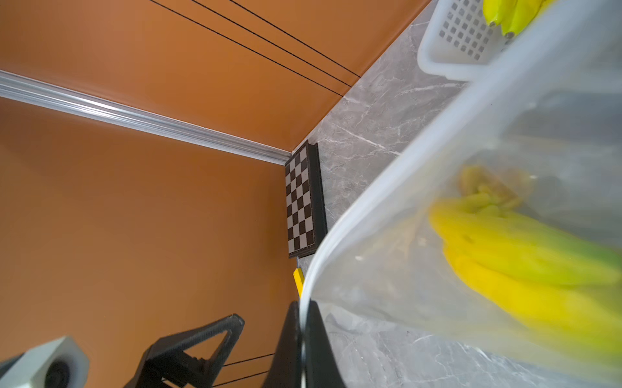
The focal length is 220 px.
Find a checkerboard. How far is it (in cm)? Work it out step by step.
Position in the image: (307, 228)
Edge pixels: (302, 144), (308, 254)
Apparent size = √((308 - 302)² + (254 - 144)²) = 110 px
Actual size ≈ 32.0 cm
Distance = focal length · actual size / apparent size = 220 · 32.0 / 110 = 64.0 cm
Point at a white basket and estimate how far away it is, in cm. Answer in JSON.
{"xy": [461, 45], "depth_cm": 30.8}
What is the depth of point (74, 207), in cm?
51.9
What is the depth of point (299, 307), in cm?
8.7
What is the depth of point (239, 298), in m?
0.640
